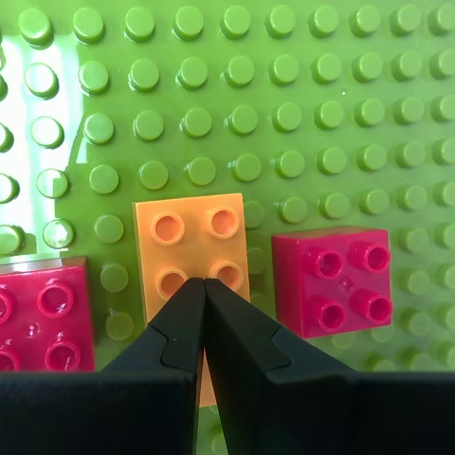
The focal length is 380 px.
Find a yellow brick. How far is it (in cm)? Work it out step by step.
Position in the image: (190, 236)
Edges: (139, 261), (245, 251)
Apparent size = sqrt((245 - 139)**2 + (261 - 251)**2) = 106 px
Physical size ~ 3.1 cm
Depth = focal length * physical size / apparent size = 380 * 3.1 / 106 = 11.1 cm
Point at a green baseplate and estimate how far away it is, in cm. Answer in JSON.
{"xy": [289, 94], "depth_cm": 11.9}
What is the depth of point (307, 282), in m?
0.108
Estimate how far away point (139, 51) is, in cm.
11.1
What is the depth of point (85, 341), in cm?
9.8
